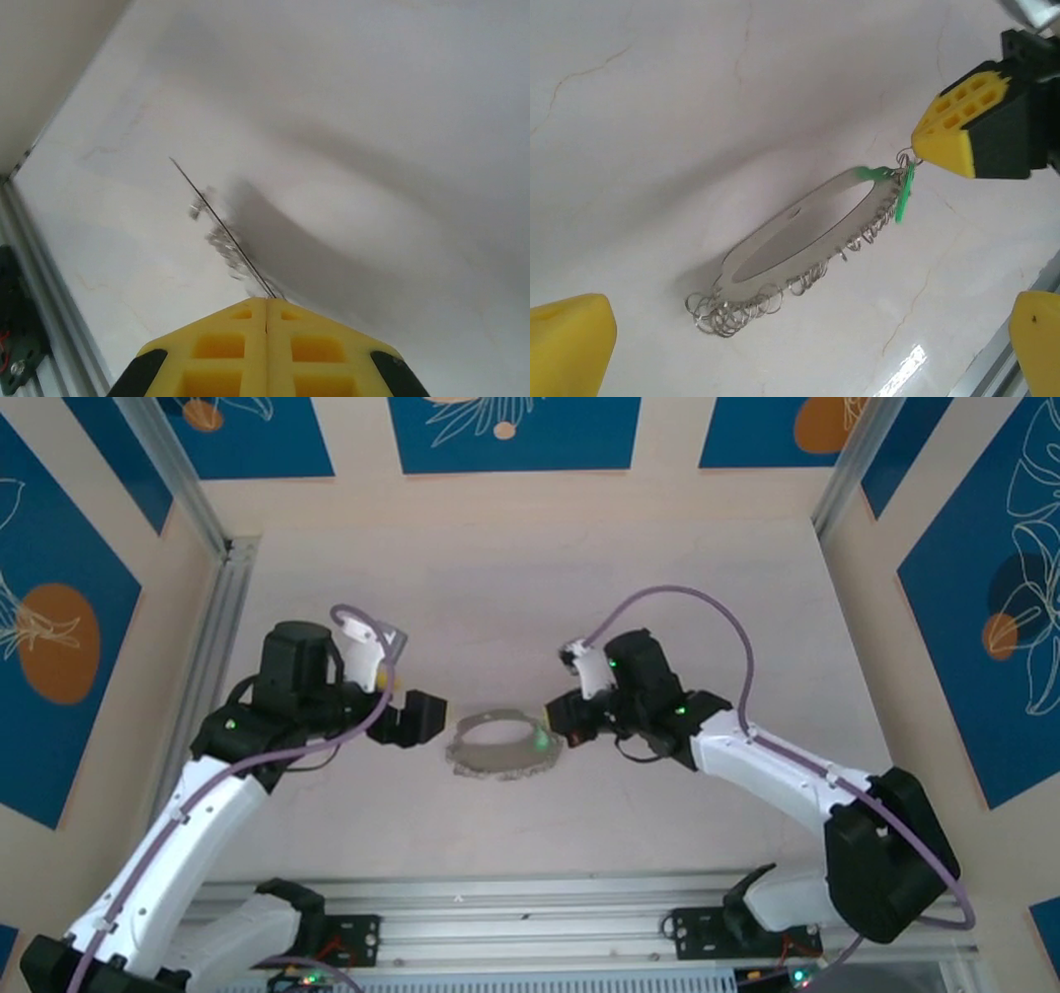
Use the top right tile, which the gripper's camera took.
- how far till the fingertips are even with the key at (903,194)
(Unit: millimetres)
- 200 mm
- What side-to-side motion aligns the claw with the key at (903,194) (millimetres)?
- Right 73 mm
